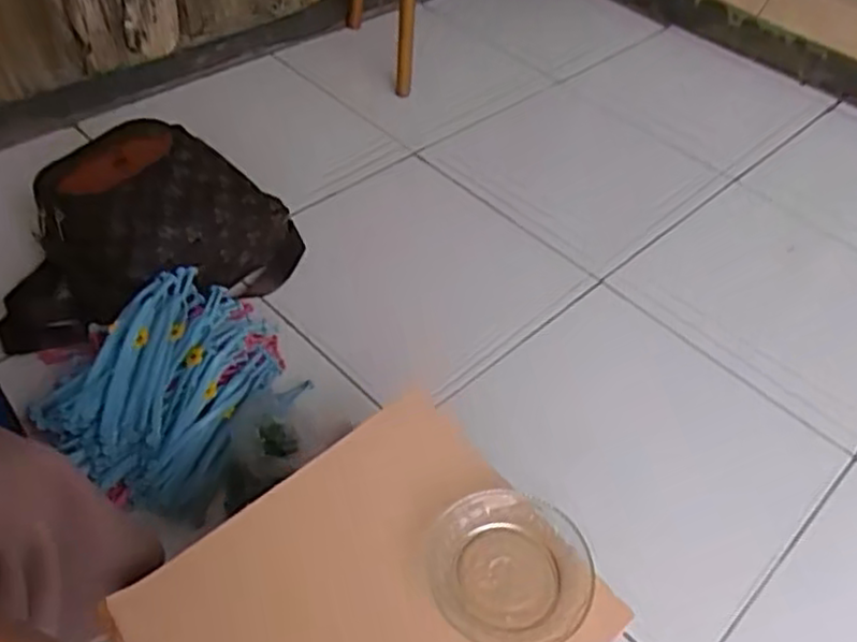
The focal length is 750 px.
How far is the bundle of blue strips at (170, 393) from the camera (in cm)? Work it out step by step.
Endpoints: (261, 316), (100, 490)
Real span ≈ 26.0 cm
Apparent span = √((261 - 100)² + (490 - 316)²) = 237 px
Depth = focal length × real span / apparent span = 750 × 26.0 / 237 = 82.3 cm
